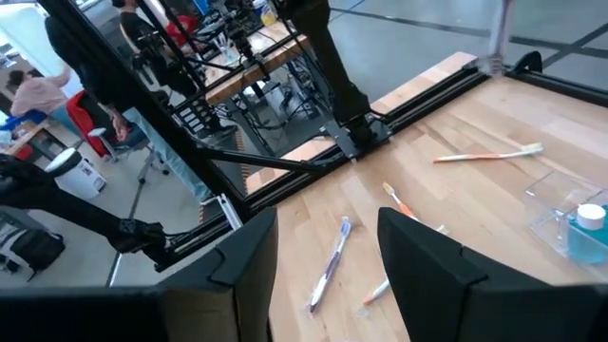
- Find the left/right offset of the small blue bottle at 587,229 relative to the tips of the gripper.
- Right: 0.324 meters.
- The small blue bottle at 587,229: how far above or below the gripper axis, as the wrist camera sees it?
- Down: 0.137 meters.
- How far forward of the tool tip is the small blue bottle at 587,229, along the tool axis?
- 0.217 meters.
